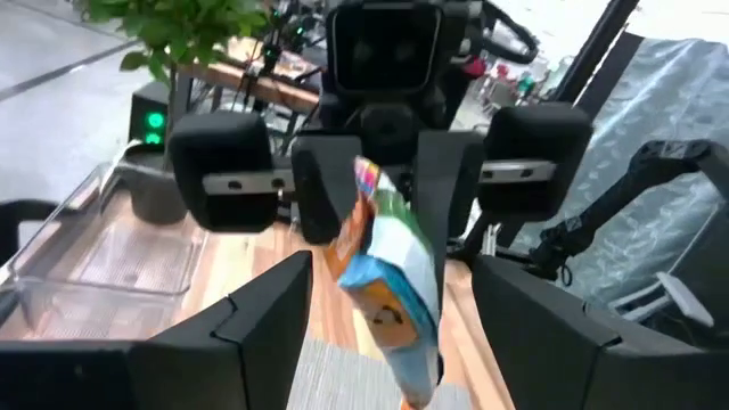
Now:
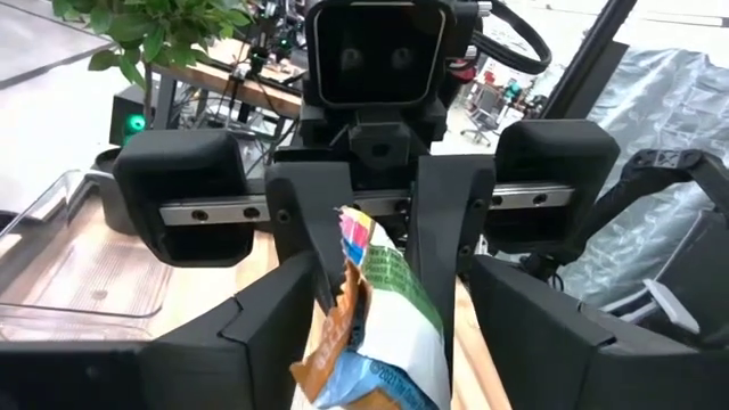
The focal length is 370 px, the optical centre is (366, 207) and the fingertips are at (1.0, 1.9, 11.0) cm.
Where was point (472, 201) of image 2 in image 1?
[463, 171]
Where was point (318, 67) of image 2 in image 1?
[335, 60]
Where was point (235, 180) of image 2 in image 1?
[264, 156]
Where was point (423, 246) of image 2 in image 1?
[421, 207]
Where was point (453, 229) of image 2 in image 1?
[447, 192]
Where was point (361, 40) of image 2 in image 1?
[370, 36]
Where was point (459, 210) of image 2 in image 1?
[452, 177]
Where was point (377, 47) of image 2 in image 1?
[383, 42]
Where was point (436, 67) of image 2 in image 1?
[435, 59]
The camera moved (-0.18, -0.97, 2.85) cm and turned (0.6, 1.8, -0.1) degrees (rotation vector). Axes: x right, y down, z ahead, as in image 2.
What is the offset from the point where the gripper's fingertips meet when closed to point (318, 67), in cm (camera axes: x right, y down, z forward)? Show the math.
In image 1: (335, 60)
Lens distortion: small
With the camera's turn undone = (335, 60) rotated by (-0.6, -1.8, 0.1) degrees = (324, 64)
Disparity in x = 324 - 318 = 6 px, too small to triangulate
Depth by eye ≈ 14.3 cm
Right of the camera = (x - centre x) · depth / focal length = (318 - 366) · 14.3 / 370 = -1.9 cm
Down from the camera = (y - centre y) · depth / focal length = (67 - 207) · 14.3 / 370 = -5.4 cm
From the fingertips = (right, down, depth) - fingertips = (-1.9, -5.4, 14.3) - (1.0, 1.9, 11.0) = (-2.9, -7.3, 3.3) cm
Between the fingers? no
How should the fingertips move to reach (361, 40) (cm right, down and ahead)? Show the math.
In image 1: (370, 36)
Lens distortion: small
With the camera's turn undone = (370, 36) rotated by (-0.6, -1.8, 0.1) degrees = (359, 41)
Disparity in x = 359 - 361 = -2 px, too small to triangulate
Depth by eye ≈ 13.8 cm
Right of the camera = (x - centre x) · depth / focal length = (361 - 366) · 13.8 / 370 = -0.2 cm
Down from the camera = (y - centre y) · depth / focal length = (40 - 207) · 13.8 / 370 = -6.2 cm
From the fingertips = (right, down, depth) - fingertips = (-0.2, -6.2, 13.8) - (1.0, 1.9, 11.0) = (-1.2, -8.1, 2.8) cm
Between the fingers? no
